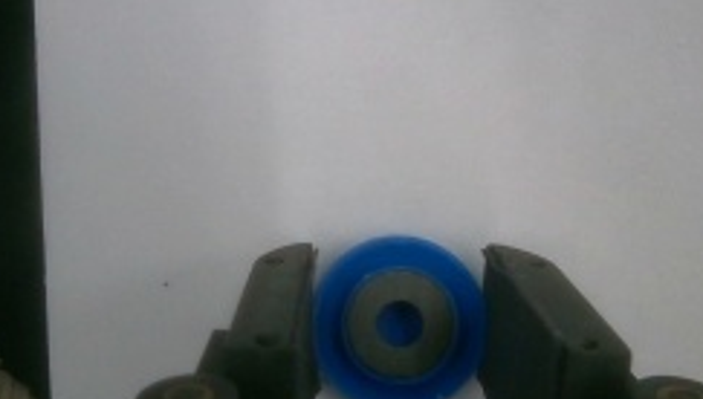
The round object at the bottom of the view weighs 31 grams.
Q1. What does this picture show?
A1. A round blue object with a grey ring in its middle sits between two dark gripper fingers over a plain white surface.

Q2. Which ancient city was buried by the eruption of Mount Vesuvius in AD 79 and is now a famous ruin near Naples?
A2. Pompeii

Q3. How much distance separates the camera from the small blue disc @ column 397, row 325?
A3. About 8.9 centimetres from the camera.

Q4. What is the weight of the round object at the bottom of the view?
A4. It weighs 31 grams.

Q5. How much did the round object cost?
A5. Can't tell from the photo.

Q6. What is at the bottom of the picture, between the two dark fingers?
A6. It is a round blue object with a grey ring in its centre.

